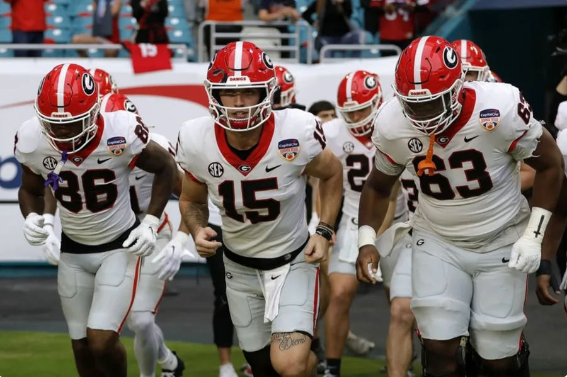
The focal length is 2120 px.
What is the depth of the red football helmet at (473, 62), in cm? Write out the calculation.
Endpoints: (464, 39), (479, 81)
Actual span: about 27.7 cm
Span in pixels = sqrt((479 - 464)^2 + (81 - 39)^2) = 45 px
Depth = focal length * actual span / span in pixels = 2120 * 27.7 / 45 = 1305.0 cm
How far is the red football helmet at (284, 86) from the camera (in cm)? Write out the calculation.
Endpoints: (284, 66), (282, 107)
Actual span: about 27.7 cm
Span in pixels = sqrt((284 - 282)^2 + (107 - 66)^2) = 41 px
Depth = focal length * actual span / span in pixels = 2120 * 27.7 / 41 = 1432.3 cm
